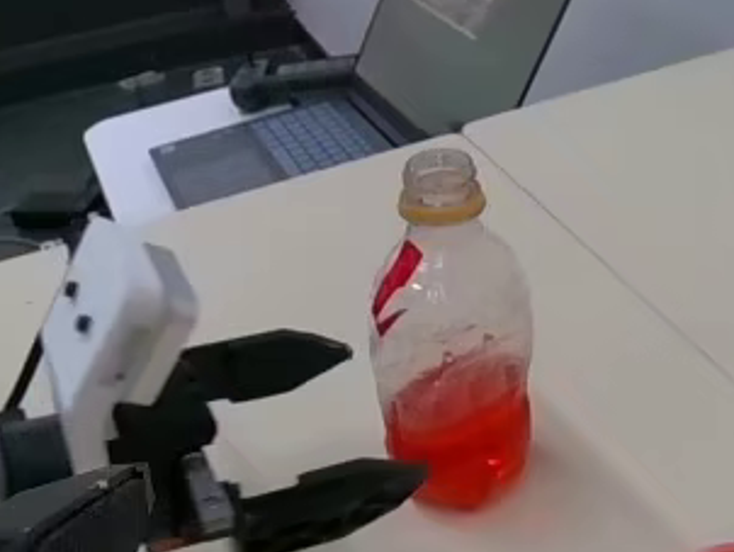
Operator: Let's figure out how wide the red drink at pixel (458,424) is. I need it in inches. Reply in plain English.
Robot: The physical width of the red drink at pixel (458,424) comes out to 2.4 inches.
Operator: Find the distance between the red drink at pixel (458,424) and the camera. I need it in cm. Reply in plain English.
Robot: The estimated depth of the red drink at pixel (458,424) from the camera is 38.4 centimeters.
